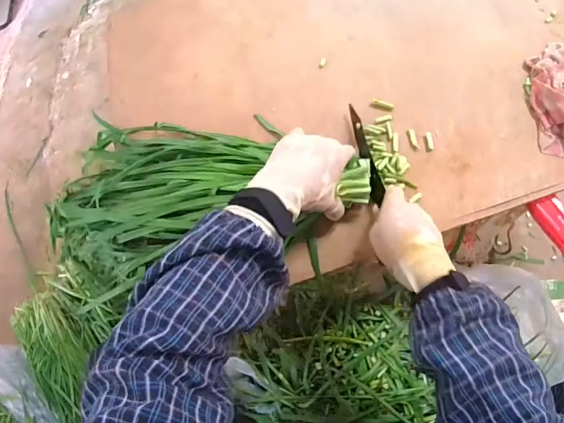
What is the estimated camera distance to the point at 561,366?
511 mm

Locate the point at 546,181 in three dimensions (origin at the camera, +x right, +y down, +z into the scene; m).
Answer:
(0.363, -0.054, 0.471)

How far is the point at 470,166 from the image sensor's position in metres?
0.492

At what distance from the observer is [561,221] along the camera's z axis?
46.7 cm

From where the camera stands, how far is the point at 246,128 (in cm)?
55.6

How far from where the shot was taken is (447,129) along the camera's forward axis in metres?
0.515

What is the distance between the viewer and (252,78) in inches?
22.81

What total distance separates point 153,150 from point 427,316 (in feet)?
1.354

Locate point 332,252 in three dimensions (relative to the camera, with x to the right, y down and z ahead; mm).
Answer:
(62, 50, 485)

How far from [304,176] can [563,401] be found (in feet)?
1.318

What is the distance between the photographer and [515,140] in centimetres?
49.5

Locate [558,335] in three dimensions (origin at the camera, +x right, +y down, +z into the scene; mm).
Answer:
(457, 197, 527)

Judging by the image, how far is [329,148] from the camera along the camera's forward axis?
0.455 meters

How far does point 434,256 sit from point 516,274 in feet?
1.072

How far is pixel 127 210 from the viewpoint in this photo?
0.498 metres

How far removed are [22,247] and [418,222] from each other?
1108 mm
